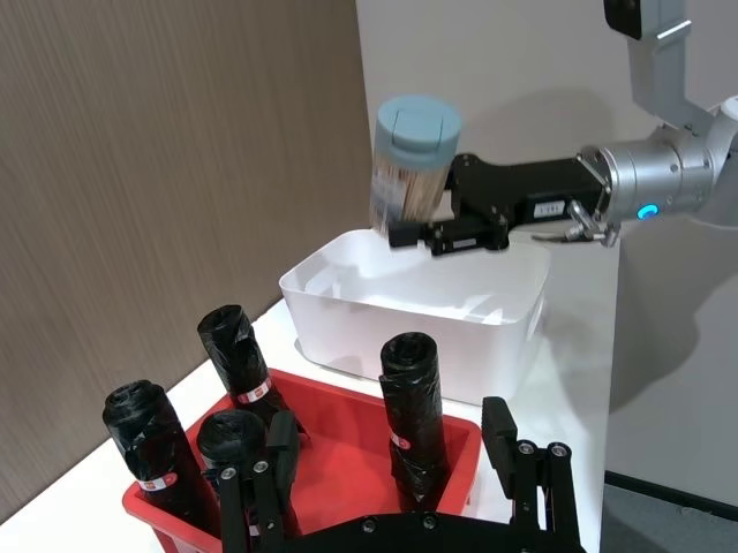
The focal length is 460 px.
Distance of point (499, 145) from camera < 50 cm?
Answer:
No
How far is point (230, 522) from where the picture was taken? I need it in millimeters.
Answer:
About 141 mm from the camera.
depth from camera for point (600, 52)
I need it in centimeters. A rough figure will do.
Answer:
Point (600, 52) sits about 73 cm away.
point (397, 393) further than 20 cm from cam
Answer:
Yes
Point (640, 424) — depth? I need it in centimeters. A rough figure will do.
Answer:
About 100 cm from the camera.
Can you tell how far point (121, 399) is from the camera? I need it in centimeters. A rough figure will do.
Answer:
Approximately 31 cm.
